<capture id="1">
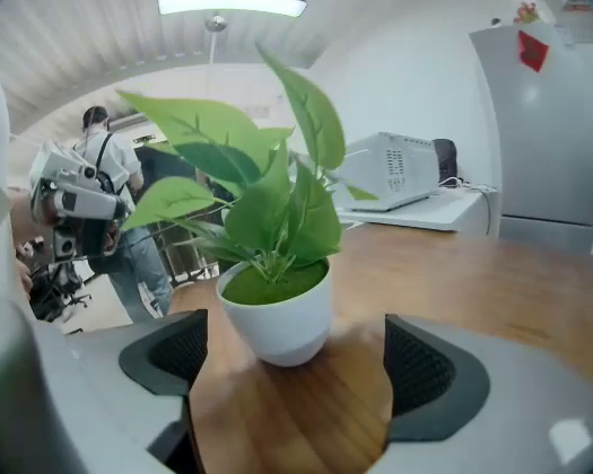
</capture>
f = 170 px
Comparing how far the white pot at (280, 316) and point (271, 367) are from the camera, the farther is point (271, 367).
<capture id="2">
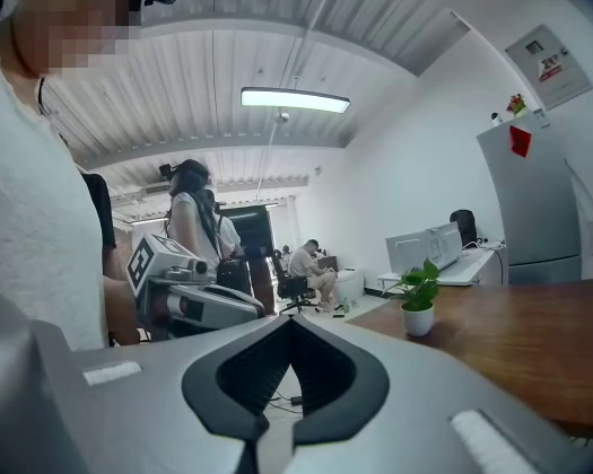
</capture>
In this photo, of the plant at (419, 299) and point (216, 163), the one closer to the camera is the plant at (419, 299).
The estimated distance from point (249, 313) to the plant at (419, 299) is 46.8 cm.
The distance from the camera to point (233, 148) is 232.8 cm.
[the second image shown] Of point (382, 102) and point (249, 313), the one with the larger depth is point (382, 102).
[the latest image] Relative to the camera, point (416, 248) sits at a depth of 81.0 cm.
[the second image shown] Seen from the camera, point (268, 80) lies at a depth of 144.1 cm.
